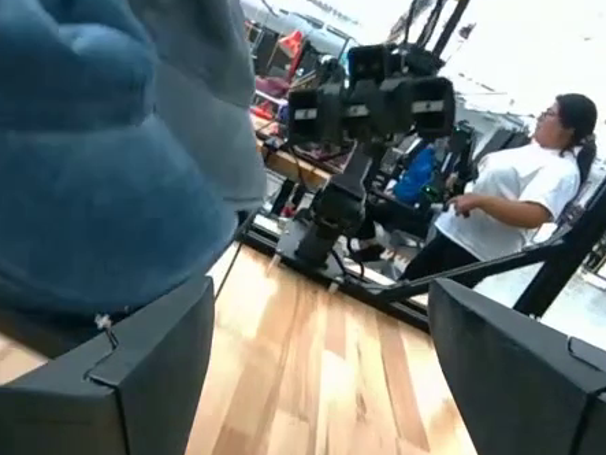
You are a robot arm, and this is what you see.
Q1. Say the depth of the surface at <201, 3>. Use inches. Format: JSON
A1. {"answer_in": 12.8}

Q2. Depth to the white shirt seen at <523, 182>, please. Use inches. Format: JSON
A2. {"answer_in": 90.2}

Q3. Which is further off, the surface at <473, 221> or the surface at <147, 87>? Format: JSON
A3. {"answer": "surface at <473, 221>"}

